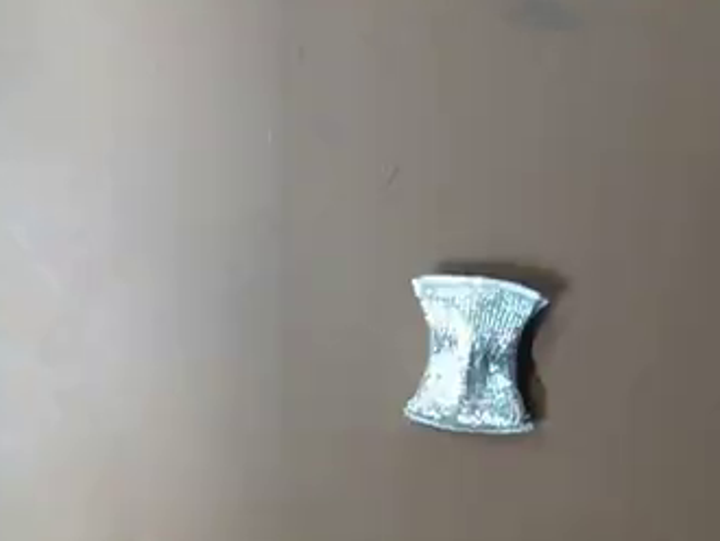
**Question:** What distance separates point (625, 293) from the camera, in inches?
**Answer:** 23.5 in

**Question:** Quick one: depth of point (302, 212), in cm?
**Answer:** 61.7 cm

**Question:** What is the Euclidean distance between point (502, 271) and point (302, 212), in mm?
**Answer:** 151 mm

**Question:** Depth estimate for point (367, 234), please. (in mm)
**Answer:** 614 mm

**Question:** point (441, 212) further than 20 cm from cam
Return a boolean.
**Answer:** true

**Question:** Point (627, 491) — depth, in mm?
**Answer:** 626 mm

